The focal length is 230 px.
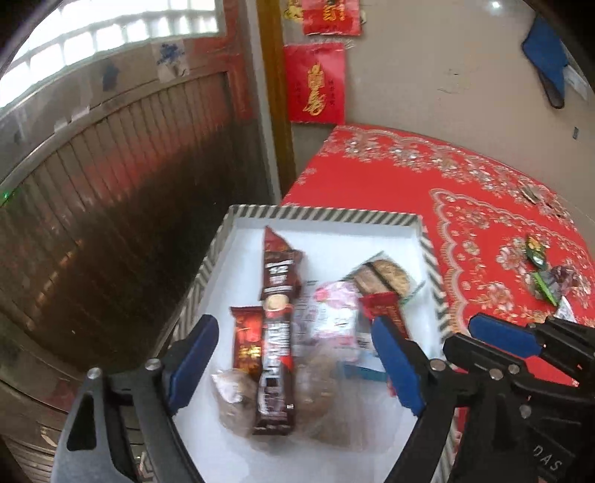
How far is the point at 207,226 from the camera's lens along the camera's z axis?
49.9 centimetres

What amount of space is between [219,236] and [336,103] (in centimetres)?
54.6

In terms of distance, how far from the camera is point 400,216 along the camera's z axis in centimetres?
23.9

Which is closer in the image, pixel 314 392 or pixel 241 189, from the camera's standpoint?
pixel 314 392

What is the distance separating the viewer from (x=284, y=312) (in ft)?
0.519

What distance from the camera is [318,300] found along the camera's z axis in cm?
19.1

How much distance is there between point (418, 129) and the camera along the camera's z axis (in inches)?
20.66

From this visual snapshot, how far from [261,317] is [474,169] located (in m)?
0.578

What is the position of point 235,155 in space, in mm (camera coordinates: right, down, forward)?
(-152, -258, 534)

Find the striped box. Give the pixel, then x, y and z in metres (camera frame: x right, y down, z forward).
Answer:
(327,214), at (0.038, -0.046, 0.253)

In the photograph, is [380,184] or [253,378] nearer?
[253,378]

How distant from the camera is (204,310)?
0.210m

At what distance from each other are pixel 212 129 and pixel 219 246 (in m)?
0.340

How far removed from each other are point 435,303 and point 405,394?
5.72 inches

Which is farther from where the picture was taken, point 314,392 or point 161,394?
point 314,392

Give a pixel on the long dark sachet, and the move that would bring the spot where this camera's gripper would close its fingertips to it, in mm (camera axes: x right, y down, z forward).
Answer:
(277,334), offset (-11, 19, 17)

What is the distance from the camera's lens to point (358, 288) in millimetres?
200

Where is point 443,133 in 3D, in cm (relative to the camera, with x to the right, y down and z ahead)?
(44.1, -36.0, 49.8)

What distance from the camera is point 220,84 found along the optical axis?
0.386 metres
